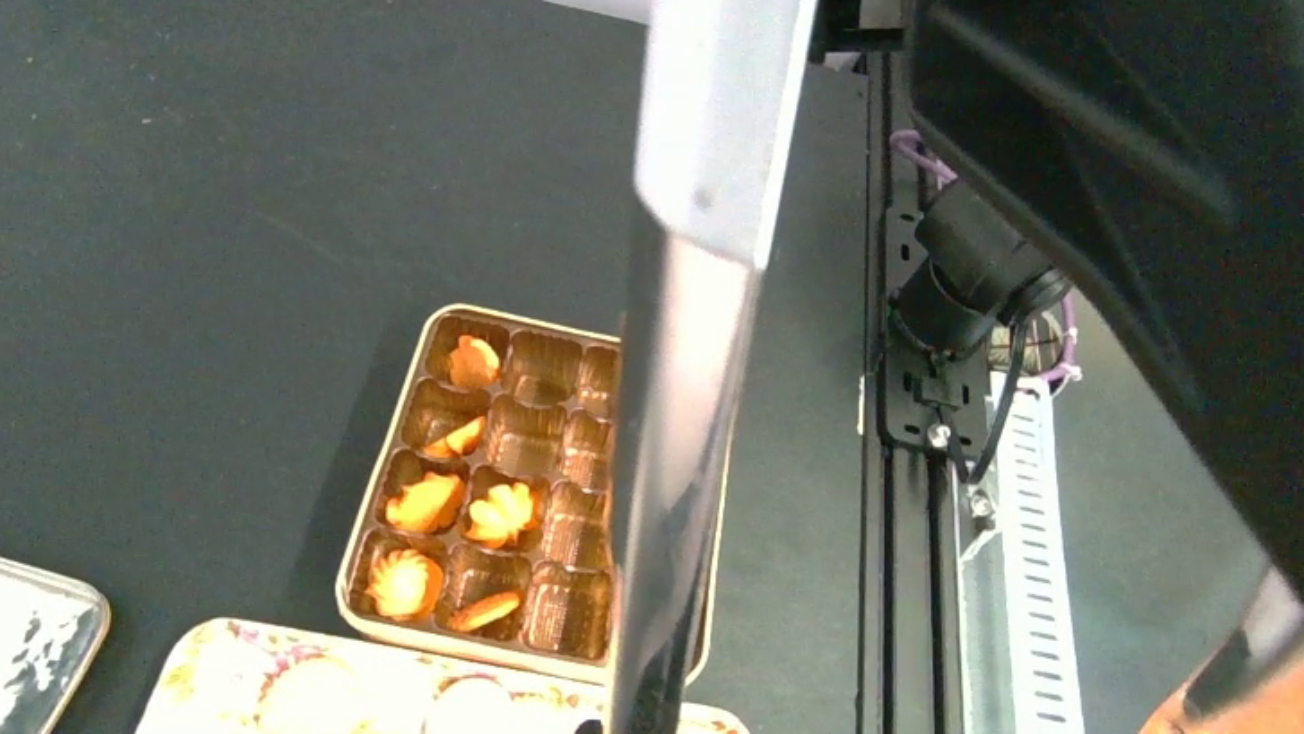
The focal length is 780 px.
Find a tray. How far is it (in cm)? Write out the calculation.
Position in the image: (544, 408)
Edge pixels: (466, 657), (529, 320)
Apparent size = √((529 − 466)² + (657 − 320)²) = 343 px
Physical size ≈ 18.3 cm
Distance from the camera = focal length × physical size ÷ apparent size = 780 × 18.3 ÷ 343 = 41.6 cm
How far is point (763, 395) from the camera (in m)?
0.51
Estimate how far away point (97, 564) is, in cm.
40.6
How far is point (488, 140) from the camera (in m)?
0.59
